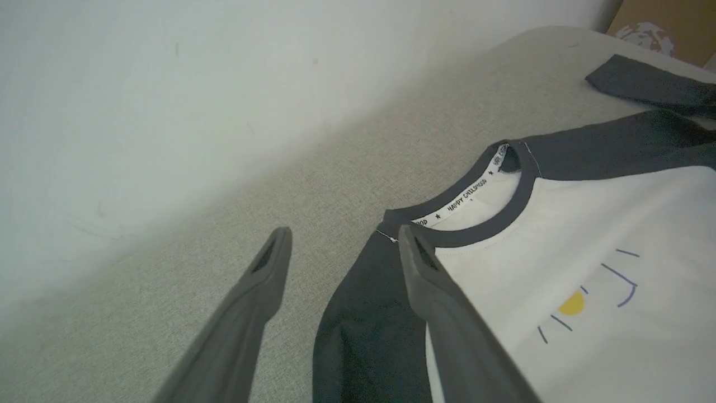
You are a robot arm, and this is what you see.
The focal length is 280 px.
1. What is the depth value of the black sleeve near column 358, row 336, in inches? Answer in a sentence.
The range from the camera to the black sleeve near column 358, row 336 is 7.6 in.
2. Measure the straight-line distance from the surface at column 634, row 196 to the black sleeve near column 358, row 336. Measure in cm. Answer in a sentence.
The distance from the surface at column 634, row 196 to the black sleeve near column 358, row 336 is 26.6 cm.
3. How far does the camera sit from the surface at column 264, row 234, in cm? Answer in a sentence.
In camera coordinates, the surface at column 264, row 234 has a depth of 28.2 cm.
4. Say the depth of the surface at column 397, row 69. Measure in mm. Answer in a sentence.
The estimated depth of the surface at column 397, row 69 from the camera is 459 mm.
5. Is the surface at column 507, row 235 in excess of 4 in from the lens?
yes
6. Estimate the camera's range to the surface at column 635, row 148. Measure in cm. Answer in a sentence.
The estimated depth of the surface at column 635, row 148 from the camera is 26.9 cm.
